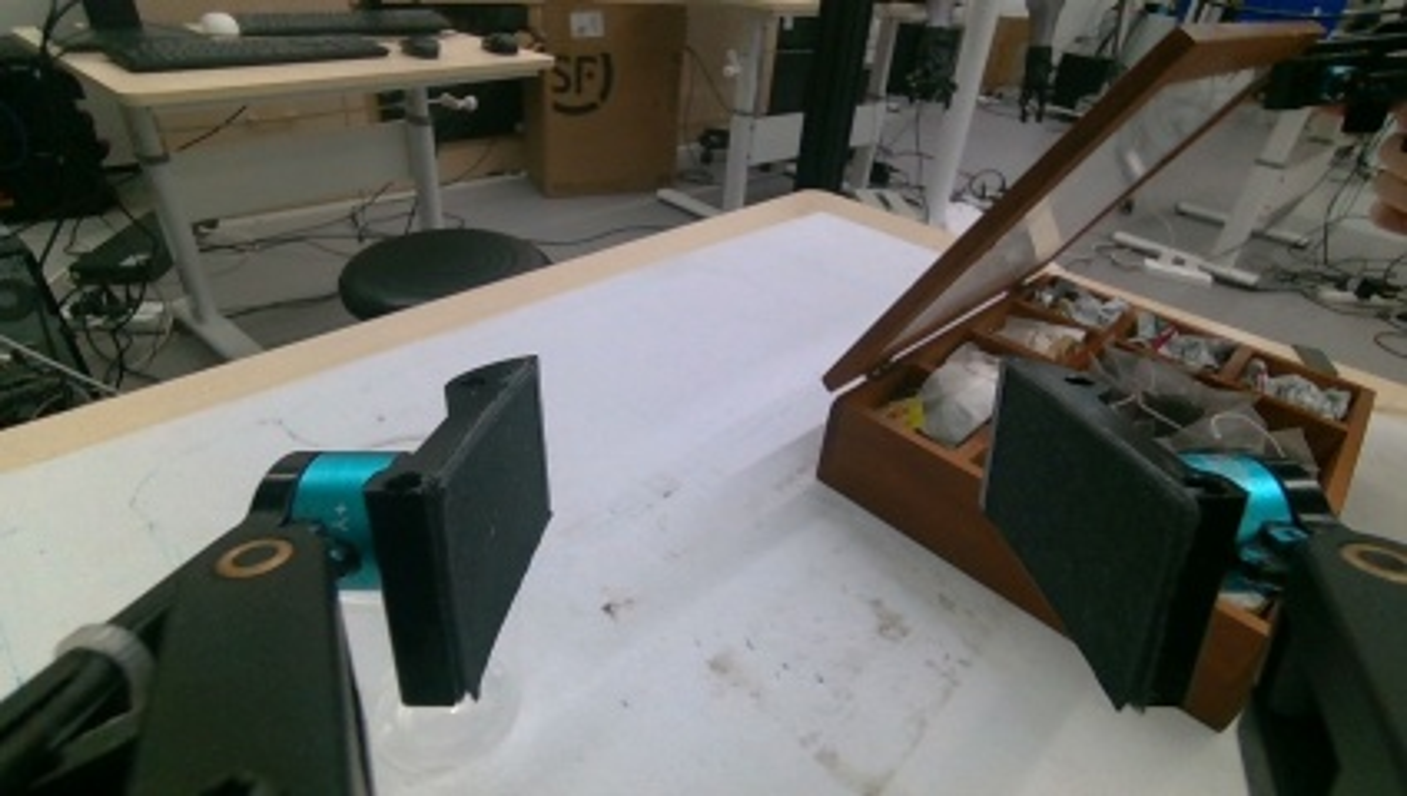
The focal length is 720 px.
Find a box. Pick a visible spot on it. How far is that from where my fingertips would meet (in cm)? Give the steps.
Where the fingertips would meet: at (768, 410), depth ≈ 11.2 cm
Box: at (602, 104), depth ≈ 250.8 cm
Forward = object depth - fingertip depth = 250.8 - 11.2 = 239.6 cm
Right of the fingertips ≈ -36.5 cm
Down from the fingertips ≈ -102.6 cm
Distance = √(forward² + right² + down²) = √(239.6² + (-36.5)² + (-102.6)²) = 263.2 cm
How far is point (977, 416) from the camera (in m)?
0.35
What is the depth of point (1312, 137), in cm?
241.2
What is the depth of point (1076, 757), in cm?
25.9
